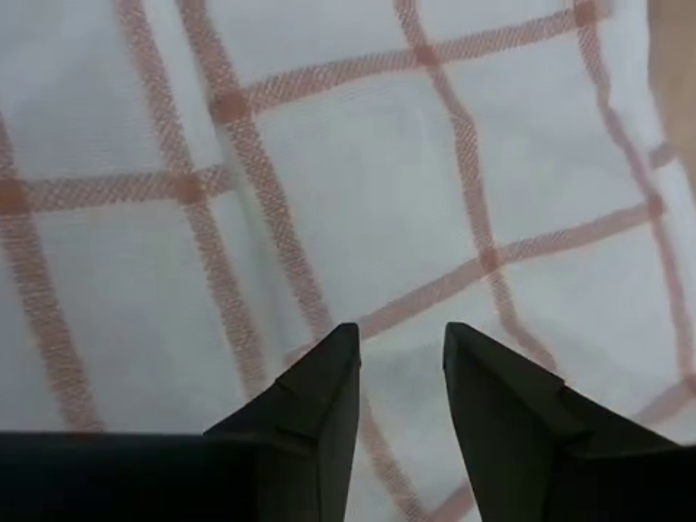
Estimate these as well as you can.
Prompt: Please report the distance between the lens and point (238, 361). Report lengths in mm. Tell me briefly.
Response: Its depth is about 120 millimetres.

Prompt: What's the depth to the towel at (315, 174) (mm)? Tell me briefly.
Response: 126 millimetres, roughly.

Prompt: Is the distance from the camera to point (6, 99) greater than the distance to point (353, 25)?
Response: no

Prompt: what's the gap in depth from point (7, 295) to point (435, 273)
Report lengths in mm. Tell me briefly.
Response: by 38 millimetres

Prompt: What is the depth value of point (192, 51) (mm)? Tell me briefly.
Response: Maybe 115 millimetres.

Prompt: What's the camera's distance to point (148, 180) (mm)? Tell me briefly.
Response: Close to 112 millimetres.

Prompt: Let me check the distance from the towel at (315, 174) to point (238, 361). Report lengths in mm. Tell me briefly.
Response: ~53 millimetres

